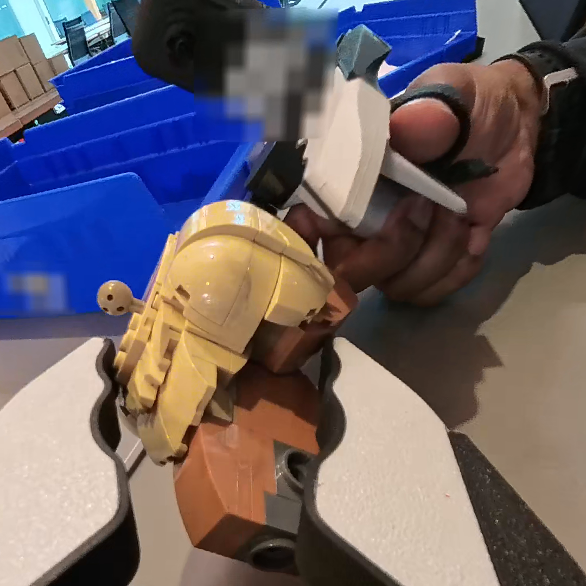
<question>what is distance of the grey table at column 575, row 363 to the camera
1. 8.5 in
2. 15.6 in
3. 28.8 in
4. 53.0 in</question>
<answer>1</answer>
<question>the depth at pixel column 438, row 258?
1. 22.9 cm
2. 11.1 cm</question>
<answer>1</answer>
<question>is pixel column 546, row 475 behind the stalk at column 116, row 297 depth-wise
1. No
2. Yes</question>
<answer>2</answer>
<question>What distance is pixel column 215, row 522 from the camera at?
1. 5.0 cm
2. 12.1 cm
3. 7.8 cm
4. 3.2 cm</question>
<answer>3</answer>
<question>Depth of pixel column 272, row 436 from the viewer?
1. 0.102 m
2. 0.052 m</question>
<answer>1</answer>
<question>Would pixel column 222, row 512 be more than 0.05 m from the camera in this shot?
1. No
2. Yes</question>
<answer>2</answer>
